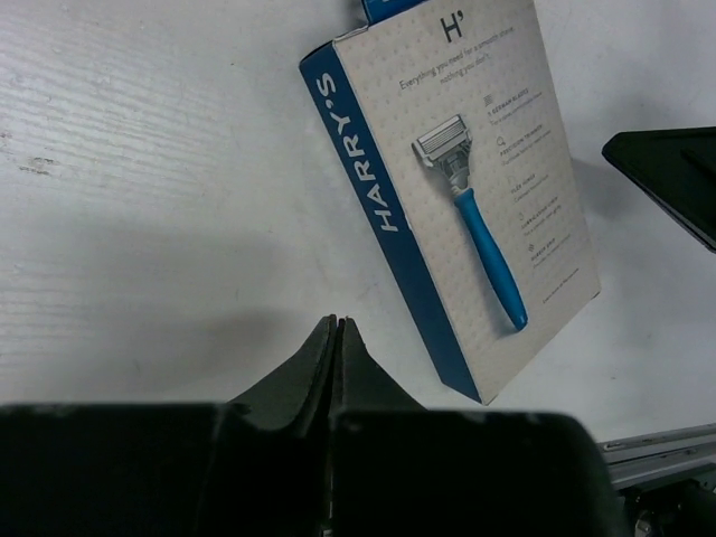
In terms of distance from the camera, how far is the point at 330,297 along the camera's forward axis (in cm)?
20.9

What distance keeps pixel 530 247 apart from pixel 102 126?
198 millimetres

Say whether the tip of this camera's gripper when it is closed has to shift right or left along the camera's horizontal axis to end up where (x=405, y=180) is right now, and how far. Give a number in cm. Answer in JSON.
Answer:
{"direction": "right", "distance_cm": 2.5}

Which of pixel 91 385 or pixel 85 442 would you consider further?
pixel 91 385

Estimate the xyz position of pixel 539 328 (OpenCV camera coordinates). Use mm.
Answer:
(101, 30, 241)

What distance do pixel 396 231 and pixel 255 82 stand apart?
85 mm

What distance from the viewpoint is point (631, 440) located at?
38.6 cm

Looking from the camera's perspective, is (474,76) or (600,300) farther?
(600,300)

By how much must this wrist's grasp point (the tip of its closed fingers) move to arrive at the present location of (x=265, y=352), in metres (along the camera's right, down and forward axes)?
(-0.035, 0.018, 0.047)

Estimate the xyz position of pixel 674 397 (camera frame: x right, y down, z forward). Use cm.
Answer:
(30.6, 11.9, 41.8)

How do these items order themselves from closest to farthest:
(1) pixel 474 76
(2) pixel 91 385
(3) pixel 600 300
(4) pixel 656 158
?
(2) pixel 91 385, (1) pixel 474 76, (4) pixel 656 158, (3) pixel 600 300

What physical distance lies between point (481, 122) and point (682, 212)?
116mm

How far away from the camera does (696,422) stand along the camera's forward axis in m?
0.455

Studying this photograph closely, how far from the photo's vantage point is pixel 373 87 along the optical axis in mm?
166

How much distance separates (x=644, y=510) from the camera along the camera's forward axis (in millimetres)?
397

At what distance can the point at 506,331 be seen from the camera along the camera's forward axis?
0.226 meters

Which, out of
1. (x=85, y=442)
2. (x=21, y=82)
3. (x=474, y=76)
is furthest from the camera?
(x=474, y=76)

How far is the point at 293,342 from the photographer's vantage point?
0.203 metres

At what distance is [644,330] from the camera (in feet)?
1.215

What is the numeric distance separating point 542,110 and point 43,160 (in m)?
0.213

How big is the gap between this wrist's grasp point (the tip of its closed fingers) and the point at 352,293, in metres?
0.067

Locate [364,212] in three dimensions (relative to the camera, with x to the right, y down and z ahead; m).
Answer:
(0.004, -0.030, 0.212)

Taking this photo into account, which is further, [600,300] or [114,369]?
[600,300]

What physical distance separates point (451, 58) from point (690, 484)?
19.22 inches

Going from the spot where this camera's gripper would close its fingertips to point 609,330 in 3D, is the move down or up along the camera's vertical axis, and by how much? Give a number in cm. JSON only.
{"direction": "down", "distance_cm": 2.7}

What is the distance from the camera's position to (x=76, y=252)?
15.5 cm

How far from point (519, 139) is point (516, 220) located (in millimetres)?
39
